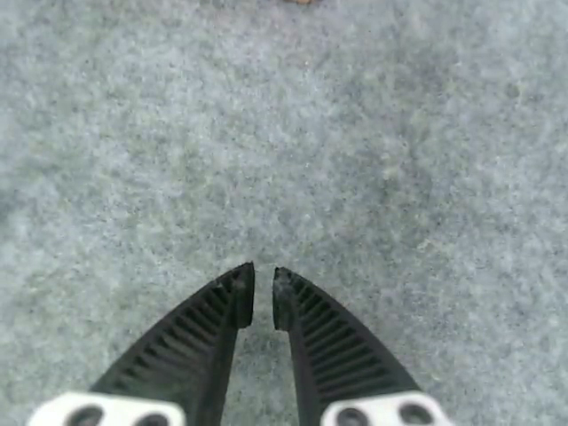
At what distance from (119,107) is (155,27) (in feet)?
0.104

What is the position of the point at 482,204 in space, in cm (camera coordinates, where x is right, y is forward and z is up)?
(7.2, 15.3, 0.3)

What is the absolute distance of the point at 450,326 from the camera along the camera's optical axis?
14.8cm

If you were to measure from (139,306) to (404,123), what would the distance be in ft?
0.375

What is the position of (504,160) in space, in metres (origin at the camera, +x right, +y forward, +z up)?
(0.082, 0.156, 0.021)

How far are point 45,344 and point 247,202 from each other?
0.257ft

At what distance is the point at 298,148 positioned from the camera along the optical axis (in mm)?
145

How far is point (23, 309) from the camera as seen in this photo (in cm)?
12.7

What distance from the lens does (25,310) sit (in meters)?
0.128

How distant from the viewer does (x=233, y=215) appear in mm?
140

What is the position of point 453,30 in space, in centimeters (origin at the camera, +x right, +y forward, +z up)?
(6.3, 15.7, 7.1)

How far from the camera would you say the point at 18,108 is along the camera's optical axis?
13.3cm

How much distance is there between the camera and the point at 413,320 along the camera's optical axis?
5.76 inches

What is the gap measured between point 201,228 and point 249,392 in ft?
0.190

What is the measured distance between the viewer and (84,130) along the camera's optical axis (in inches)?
5.34

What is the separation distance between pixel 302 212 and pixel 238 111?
43 mm

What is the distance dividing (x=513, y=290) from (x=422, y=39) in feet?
0.335

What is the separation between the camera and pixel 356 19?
0.499ft
